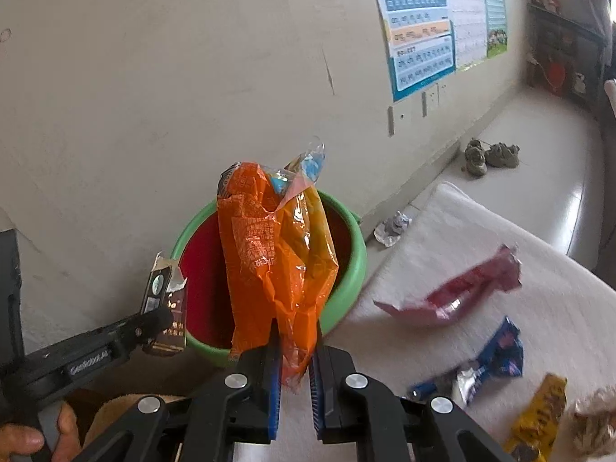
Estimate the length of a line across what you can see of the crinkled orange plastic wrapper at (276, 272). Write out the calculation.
Real size ~ 5.2 cm
Edges: (227, 277), (338, 267)
Apparent size = sqrt((338 - 227)**2 + (277 - 267)**2) = 111 px
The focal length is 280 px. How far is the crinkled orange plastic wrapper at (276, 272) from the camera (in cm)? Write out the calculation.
Depth = focal length * real size / apparent size = 280 * 5.2 / 111 = 13.1 cm
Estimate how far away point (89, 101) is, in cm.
24.9
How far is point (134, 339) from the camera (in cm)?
16.2
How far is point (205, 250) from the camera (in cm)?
38.8
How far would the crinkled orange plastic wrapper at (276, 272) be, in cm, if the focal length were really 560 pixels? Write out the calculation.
Depth = focal length * real size / apparent size = 560 * 5.2 / 111 = 26.2 cm
